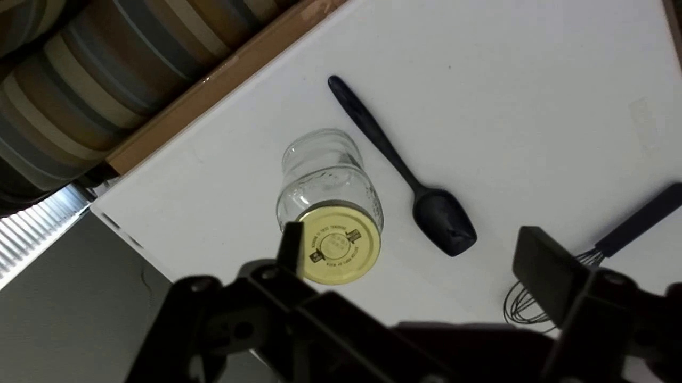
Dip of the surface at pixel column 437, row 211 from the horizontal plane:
26°
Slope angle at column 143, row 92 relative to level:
32°
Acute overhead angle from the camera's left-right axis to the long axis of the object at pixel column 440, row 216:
45°
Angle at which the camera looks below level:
64°
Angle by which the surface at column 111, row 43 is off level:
7°
